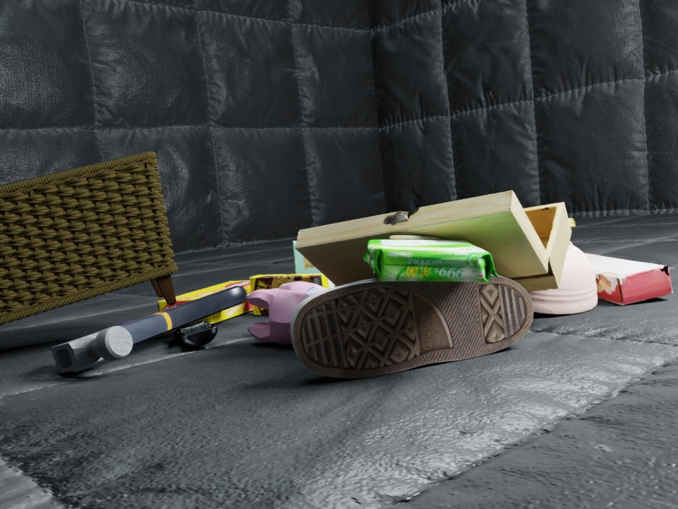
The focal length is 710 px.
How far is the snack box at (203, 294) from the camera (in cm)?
113.8
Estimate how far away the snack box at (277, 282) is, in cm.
106.6
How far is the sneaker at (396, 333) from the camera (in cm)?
71.7
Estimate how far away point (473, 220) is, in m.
0.76
